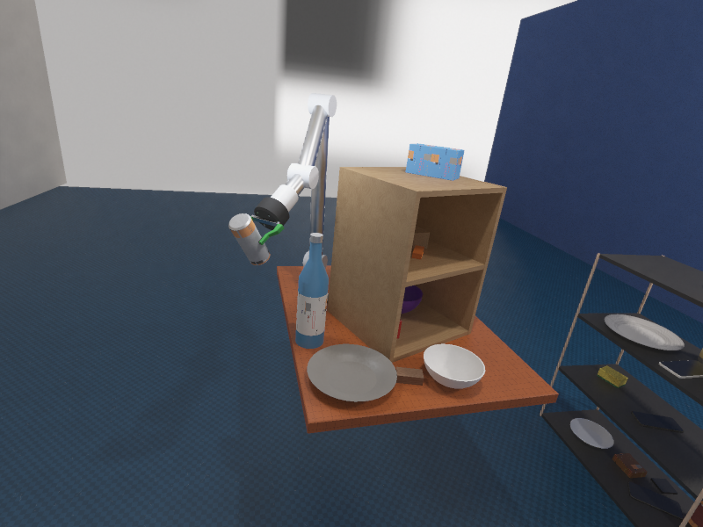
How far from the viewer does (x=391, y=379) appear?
894 millimetres

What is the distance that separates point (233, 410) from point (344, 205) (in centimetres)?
105.8

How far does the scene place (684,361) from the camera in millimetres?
1277

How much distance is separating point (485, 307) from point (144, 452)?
2182 millimetres

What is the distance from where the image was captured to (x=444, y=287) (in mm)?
1201

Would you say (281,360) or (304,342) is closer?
(304,342)

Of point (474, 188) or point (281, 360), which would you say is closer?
point (474, 188)

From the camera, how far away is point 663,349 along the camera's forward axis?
1320mm

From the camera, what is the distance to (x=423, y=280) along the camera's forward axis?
938mm

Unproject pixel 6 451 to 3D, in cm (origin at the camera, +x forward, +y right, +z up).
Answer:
(132.4, -118.5, -64.5)

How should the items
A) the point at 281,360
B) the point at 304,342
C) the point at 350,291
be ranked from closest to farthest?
the point at 304,342
the point at 350,291
the point at 281,360

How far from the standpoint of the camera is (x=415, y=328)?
1.131m

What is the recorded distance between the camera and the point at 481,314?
2621mm

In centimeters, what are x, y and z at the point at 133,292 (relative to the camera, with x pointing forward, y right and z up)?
(242.9, -137.7, -18.0)

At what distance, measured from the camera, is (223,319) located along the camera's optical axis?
88.13 inches

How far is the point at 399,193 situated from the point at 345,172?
0.711 ft

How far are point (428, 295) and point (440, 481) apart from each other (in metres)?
0.691
